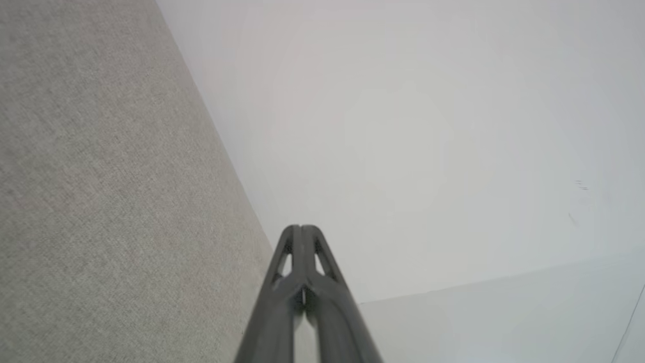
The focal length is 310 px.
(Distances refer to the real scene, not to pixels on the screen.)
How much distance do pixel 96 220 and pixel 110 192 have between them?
23 mm

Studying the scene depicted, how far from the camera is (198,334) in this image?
0.801 feet

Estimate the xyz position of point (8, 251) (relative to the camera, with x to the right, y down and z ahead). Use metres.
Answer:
(-0.144, 0.032, 0.131)

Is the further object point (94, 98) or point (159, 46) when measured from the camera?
point (159, 46)

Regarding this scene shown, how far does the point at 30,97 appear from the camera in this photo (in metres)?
0.16

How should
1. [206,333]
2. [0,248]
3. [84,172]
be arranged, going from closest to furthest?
[0,248], [84,172], [206,333]

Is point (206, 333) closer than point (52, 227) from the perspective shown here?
No

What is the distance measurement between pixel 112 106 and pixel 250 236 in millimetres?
234

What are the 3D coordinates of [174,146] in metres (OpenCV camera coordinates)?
(-0.137, -0.033, 0.285)

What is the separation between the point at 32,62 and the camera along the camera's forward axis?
0.16 meters

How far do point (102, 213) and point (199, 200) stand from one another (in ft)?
0.38

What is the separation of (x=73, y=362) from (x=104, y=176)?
0.354 feet

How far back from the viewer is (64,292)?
0.15 metres

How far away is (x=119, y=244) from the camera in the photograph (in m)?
0.19

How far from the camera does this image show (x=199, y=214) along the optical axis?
0.963 feet

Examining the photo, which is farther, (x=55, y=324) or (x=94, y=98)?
(x=94, y=98)

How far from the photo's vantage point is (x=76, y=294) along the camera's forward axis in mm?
158

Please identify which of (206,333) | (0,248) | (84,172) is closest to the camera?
(0,248)

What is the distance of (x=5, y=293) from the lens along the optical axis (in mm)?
126

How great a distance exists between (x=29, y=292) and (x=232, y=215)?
0.768 ft

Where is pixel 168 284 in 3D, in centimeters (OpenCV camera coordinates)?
(-11.4, 7.7, 22.6)

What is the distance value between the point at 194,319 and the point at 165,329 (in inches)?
1.32

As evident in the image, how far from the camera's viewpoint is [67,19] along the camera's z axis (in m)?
0.20
